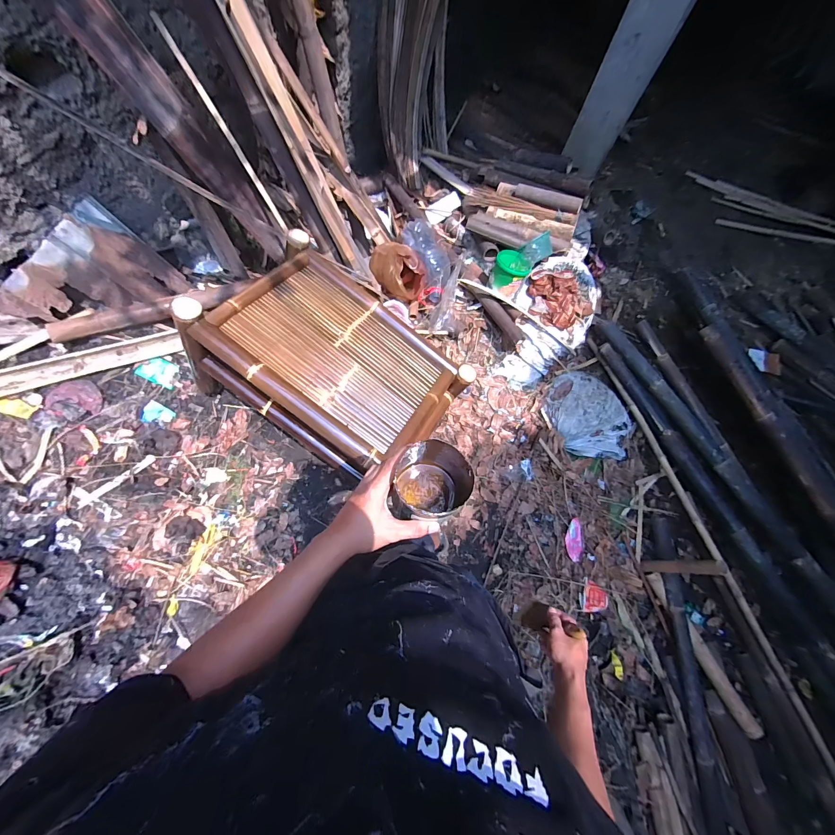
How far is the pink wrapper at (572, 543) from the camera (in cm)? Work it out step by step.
Opposite edges: (574, 517), (574, 562)
True size ≈ 21.5 cm
Size in pixels = 562 - 517 = 45 px
Focal length ≈ 350 px
Distance from the camera = focal length × true size / size in pixels = 350 × 21.5 / 45 = 167.2 cm
